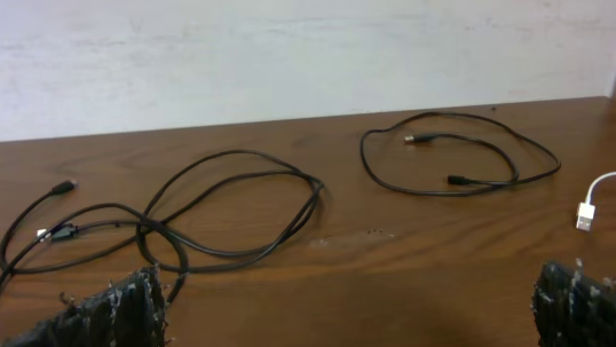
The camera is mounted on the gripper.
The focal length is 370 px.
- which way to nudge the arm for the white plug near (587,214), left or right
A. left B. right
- B.
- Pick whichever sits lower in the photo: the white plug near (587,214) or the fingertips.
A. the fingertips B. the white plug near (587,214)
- A.
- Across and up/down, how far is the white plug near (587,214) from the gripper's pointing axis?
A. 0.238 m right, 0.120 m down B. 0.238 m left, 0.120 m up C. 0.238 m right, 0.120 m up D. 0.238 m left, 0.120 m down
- A.
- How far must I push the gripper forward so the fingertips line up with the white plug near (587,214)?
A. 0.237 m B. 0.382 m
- A.
